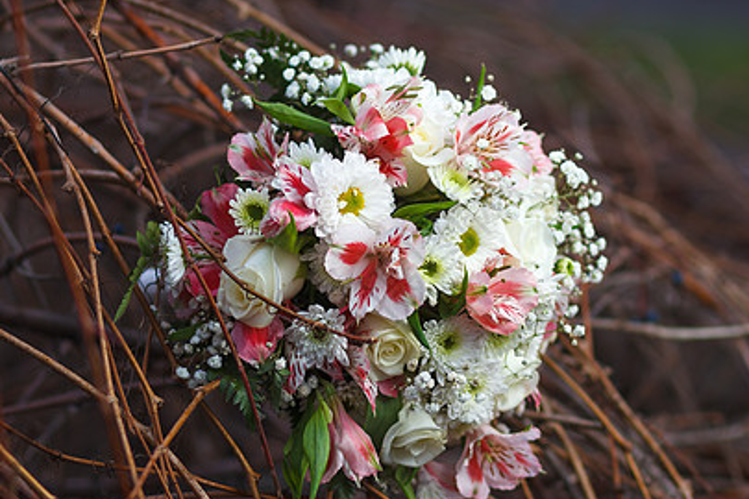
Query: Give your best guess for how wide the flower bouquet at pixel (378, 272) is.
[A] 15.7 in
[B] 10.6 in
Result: B
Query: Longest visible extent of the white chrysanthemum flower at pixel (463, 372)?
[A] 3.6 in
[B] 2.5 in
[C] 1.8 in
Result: B
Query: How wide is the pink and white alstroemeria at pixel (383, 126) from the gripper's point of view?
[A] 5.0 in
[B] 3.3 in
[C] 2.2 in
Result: C
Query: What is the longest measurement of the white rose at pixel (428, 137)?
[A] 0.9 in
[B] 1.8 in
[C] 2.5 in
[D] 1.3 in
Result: C
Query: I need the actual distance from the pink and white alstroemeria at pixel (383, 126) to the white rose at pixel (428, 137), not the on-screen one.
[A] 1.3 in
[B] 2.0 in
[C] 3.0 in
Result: A
